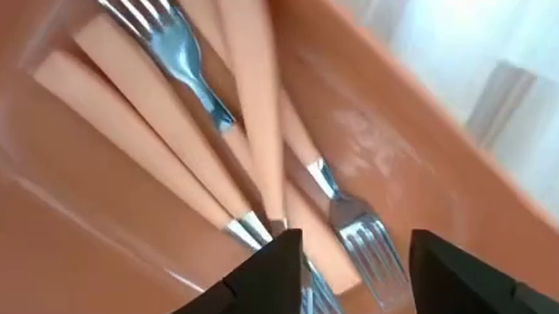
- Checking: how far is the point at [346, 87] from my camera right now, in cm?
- 20.0 centimetres
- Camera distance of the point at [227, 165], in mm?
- 212 millimetres
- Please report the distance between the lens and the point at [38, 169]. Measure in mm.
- 217 millimetres
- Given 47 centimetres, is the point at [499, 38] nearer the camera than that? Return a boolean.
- true
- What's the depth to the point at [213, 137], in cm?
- 20.8 centimetres
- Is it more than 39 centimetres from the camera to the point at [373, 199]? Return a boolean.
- false
